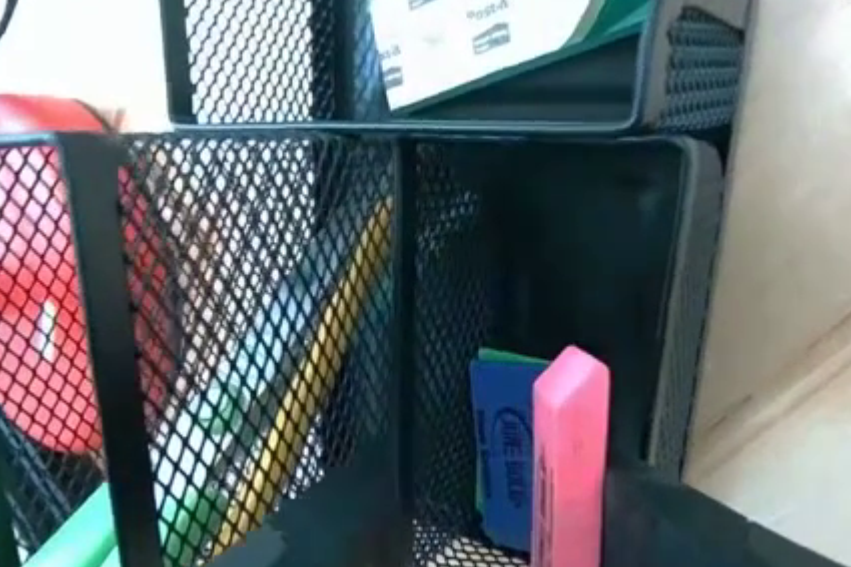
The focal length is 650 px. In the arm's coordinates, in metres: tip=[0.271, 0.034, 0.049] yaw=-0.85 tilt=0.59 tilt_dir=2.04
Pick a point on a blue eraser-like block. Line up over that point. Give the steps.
Blue eraser-like block: at (499, 377)
Spot straight below the gripper: (594, 393)
Error right in the picture ≈ -0.019 m
Error up in the picture ≈ 0.004 m
Picture right, in the arm's axes = (cos(yaw), sin(yaw)) = (cos(-0.85), sin(-0.85)) = (0.660, -0.751)
Picture up, in the arm's axes = (-sin(yaw), cos(yaw)) = (0.751, 0.660)
Move = error right × picture right + error up × picture up = -0.019 × (0.660, -0.751) + 0.004 × (0.751, 0.660) = (-0.010, 0.017) m
New position = tip + move = (0.271, 0.034) + (-0.010, 0.017) = (0.261, 0.051) m
Distance to move = √((-0.010)² + 0.017²) = 0.01972 m
Already lined up (within 0.02 m)? 0.01972 < 0.02, so yes
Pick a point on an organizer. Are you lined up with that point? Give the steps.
Organizer: at (505, 229)
Spot straight below the gripper: (594, 393)
Error right in the picture ≈ -0.022 m
Error up in the picture ≈ 0.038 m
Picture right, in the arm's axes = (cos(yaw), sin(yaw)) = (cos(-0.85), sin(-0.85)) = (0.660, -0.751)
Picture up, in the arm's axes = (-sin(yaw), cos(yaw)) = (0.751, 0.660)
Move = error right × picture right + error up × picture up = -0.022 × (0.660, -0.751) + 0.038 × (0.751, 0.660) = (0.014, 0.042) m
New position = tip + move = (0.271, 0.034) + (0.014, 0.042) = (0.285, 0.076) m
Distance to move = √(0.014² + 0.042²) = 0.044 m
Lined up (within 0.02 m)? 0.044 ≥ 0.02, so no
